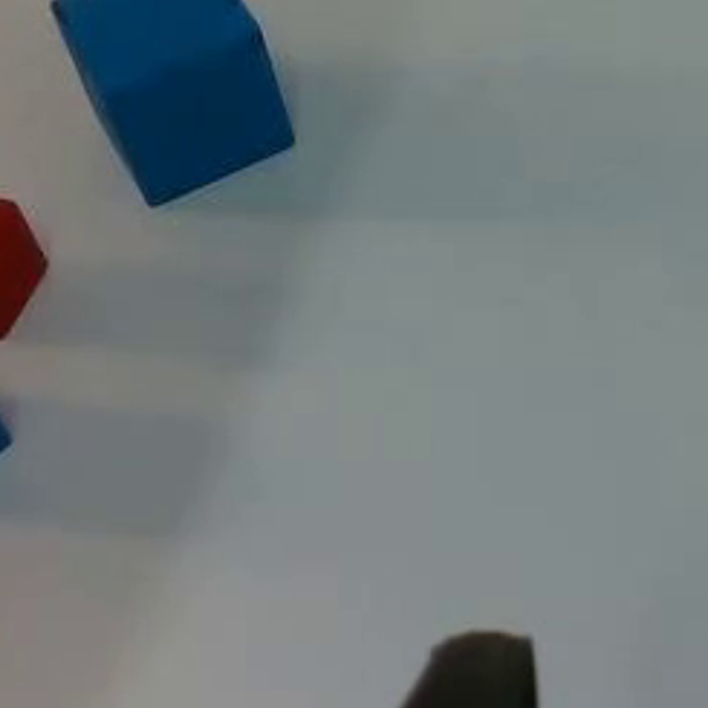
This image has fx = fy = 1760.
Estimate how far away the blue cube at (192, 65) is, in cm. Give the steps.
True size ≈ 5.1 cm
Endpoints: (96, 107), (261, 36)
Size in pixels = √((261 - 96)² + (107 - 36)²) = 180 px
Depth = focal length × true size / size in pixels = 1760 × 5.1 / 180 = 49.9 cm
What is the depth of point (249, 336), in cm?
51.0
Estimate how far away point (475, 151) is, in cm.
55.3
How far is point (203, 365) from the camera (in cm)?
50.4
